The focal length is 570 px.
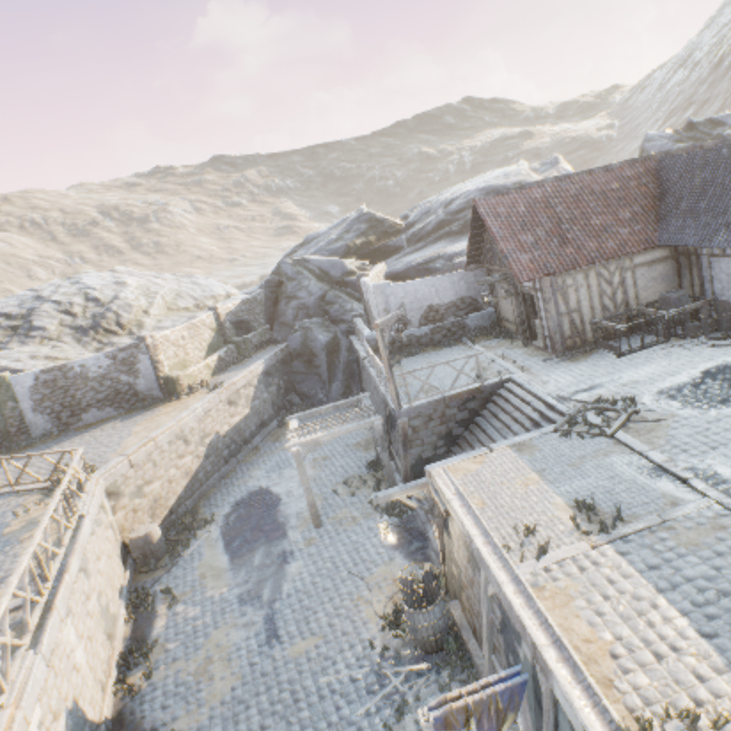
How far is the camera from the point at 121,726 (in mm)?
13864

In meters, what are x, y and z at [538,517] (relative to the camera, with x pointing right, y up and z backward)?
(3.42, -2.94, -11.09)

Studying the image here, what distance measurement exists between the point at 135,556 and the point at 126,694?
6110 millimetres

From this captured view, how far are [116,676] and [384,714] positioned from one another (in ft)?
24.1

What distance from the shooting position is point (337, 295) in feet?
111

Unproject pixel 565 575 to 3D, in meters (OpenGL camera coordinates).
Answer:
(3.30, -3.42, -9.33)

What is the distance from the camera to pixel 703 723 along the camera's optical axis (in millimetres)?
6471

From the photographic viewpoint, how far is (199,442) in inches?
984

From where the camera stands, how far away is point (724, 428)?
39.8ft

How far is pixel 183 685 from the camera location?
14500 millimetres

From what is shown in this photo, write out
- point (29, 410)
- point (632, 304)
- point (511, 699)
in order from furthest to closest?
point (29, 410)
point (632, 304)
point (511, 699)

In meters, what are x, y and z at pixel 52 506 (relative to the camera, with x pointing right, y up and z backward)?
(-7.68, -3.43, -15.20)

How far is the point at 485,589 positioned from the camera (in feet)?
35.8

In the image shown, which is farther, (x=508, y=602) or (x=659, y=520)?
(x=659, y=520)

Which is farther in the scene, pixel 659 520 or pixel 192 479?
pixel 192 479

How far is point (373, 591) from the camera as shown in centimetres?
1571

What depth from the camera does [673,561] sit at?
350 inches

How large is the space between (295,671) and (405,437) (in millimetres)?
7508

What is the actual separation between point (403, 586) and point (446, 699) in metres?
6.09

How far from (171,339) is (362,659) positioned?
20.1 m

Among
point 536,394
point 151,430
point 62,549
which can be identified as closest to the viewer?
point 62,549

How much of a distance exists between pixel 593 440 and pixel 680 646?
6298mm

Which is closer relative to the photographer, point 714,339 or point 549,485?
point 549,485
